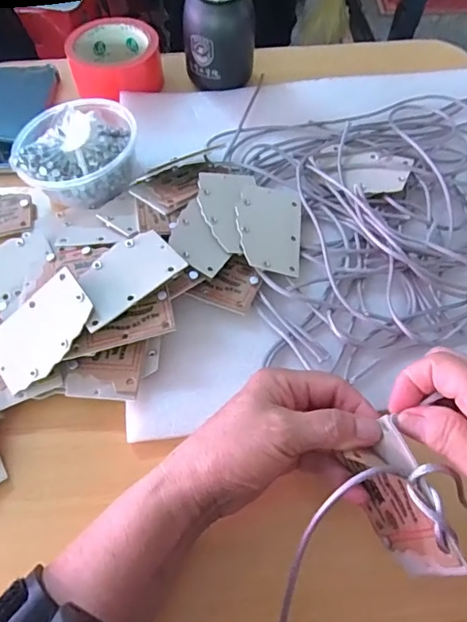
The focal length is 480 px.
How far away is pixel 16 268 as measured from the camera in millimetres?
400

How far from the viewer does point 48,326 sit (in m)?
0.344

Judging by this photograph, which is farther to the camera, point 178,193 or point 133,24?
point 133,24

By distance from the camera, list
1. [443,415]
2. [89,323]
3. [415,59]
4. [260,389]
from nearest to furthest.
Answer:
[443,415] < [260,389] < [89,323] < [415,59]

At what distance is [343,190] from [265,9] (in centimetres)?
92.7

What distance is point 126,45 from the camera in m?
0.554

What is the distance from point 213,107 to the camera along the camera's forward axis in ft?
1.703

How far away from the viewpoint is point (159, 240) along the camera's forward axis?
1.224 ft

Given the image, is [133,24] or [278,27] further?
[278,27]

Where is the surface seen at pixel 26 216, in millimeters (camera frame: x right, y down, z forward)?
(-187, -85, 434)

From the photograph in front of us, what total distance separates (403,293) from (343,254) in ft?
0.189

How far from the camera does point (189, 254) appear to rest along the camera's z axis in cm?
37.4

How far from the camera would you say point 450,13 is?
1.880 meters

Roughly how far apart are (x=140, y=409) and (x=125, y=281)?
0.094 m

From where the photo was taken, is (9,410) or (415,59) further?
(415,59)

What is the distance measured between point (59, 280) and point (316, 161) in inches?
10.04

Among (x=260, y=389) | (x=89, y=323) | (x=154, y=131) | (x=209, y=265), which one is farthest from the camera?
(x=154, y=131)

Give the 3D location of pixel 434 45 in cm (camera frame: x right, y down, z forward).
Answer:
(24.0, -31.8, 57.5)

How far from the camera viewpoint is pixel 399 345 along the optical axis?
0.359m

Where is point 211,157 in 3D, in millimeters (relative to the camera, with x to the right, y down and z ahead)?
(-21, -149, 468)

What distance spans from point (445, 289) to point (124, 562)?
0.303m

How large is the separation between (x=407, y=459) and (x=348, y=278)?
0.169 metres

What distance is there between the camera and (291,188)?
0.427 m
